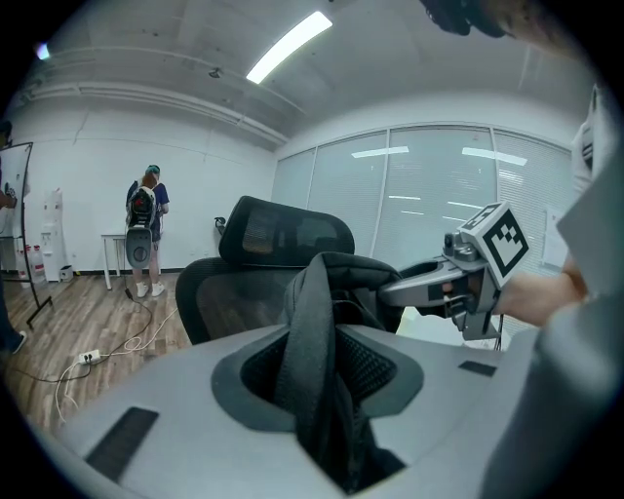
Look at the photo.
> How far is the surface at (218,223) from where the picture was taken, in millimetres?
It's about 2319 millimetres away.
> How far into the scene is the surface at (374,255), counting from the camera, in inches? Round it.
57 inches or so.
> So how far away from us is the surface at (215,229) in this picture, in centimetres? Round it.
Depth: 239 centimetres.
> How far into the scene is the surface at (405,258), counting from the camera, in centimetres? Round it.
It's 125 centimetres away.
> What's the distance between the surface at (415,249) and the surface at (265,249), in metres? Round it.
About 1.37 metres, straight-line.
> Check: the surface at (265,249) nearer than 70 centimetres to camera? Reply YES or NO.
YES
